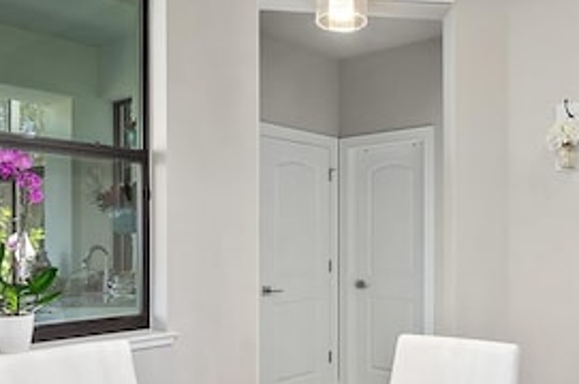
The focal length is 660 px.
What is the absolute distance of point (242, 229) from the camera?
10.2 feet

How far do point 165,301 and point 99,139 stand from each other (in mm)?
733

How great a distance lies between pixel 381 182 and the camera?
515cm

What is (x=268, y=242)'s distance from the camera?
489 cm

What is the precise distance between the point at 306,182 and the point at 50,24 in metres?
2.62

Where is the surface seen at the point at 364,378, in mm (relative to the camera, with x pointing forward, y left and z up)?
(5172, -609, -1513)

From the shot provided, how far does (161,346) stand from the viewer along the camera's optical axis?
2.82m

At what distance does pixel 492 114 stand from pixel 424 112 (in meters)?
1.58

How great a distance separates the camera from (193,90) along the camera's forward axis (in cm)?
303

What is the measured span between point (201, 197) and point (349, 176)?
8.17 ft

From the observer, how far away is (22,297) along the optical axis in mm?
2555

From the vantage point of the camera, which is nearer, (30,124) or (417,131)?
(30,124)

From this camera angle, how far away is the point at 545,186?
311 centimetres

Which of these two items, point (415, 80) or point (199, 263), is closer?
point (199, 263)

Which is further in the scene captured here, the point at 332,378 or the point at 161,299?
the point at 332,378

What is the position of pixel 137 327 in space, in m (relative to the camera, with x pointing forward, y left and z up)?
(2.91, 0.64, -0.59)

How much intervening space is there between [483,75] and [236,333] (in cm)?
175

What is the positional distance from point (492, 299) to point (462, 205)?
1.64 feet

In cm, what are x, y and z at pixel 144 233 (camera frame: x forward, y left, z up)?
(297, 61, -19)

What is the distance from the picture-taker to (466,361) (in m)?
2.15

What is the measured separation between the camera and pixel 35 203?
8.95 feet
